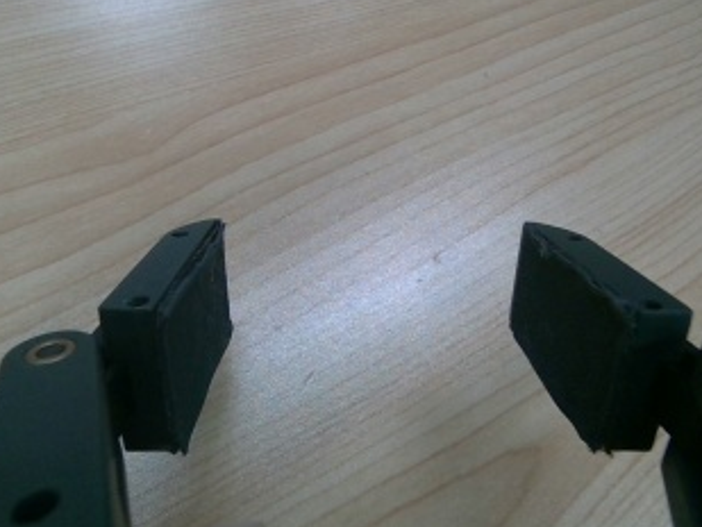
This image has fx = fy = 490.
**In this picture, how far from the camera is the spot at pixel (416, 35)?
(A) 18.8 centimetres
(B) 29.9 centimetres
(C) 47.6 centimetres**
A

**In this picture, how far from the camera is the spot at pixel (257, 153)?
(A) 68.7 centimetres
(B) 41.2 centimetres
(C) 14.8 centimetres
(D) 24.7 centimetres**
C

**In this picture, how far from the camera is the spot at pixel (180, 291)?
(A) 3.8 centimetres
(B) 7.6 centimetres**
B

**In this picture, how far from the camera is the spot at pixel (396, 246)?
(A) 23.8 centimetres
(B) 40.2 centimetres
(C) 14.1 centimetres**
C

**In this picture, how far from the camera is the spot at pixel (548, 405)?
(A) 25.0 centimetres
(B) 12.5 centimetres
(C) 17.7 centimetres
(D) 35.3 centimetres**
B

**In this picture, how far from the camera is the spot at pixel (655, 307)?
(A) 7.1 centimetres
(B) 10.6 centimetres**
A

